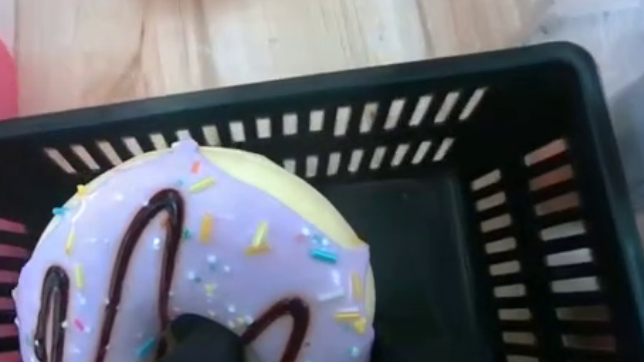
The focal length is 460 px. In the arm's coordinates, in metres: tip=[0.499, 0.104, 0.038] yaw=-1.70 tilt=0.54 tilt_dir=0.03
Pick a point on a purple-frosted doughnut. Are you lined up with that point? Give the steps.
Purple-frosted doughnut: at (209, 303)
Where the gripper would land: (302, 323)
Offset right in the picture ≈ -0.018 m
Offset up in the picture ≈ 0.004 m
Picture right, in the arm's axes = (cos(yaw), sin(yaw)) = (cos(-1.70), sin(-1.70)) = (-0.129, -0.992)
Picture up, in the arm's axes = (-sin(yaw), cos(yaw)) = (0.992, -0.129)
Move = offset right * picture right + offset up * picture up = -0.018 * (-0.129, -0.992) + 0.004 * (0.992, -0.129) = (0.006, 0.017) m
Goal = tip + move = (0.499, 0.104) + (0.006, 0.017) = (0.505, 0.121) m
Distance to move = sqrt(0.006^2 + 0.017^2) = 0.018 m
Lined up (within 0.02 m)? 0.018 < 0.02, so yes
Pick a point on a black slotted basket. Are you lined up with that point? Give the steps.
Black slotted basket: at (511, 226)
Where the gripper would land: (302, 323)
Offset right in the picture ≈ 0.062 m
Offset up in the picture ≈ 0.027 m
Picture right, in the arm's axes = (cos(yaw), sin(yaw)) = (cos(-1.70), sin(-1.70)) = (-0.129, -0.992)
Picture up, in the arm's axes = (-sin(yaw), cos(yaw)) = (0.992, -0.129)
Move = offset right * picture right + offset up * picture up = 0.062 * (-0.129, -0.992) + 0.027 * (0.992, -0.129) = (0.019, -0.065) m
Goal = tip + move = (0.499, 0.104) + (0.019, -0.065) = (0.518, 0.039) m
Distance to move = sqrt(0.019^2 + (-0.065)^2) = 0.068 m
Lined up (within 0.02 m)? 0.068 >= 0.02, so no
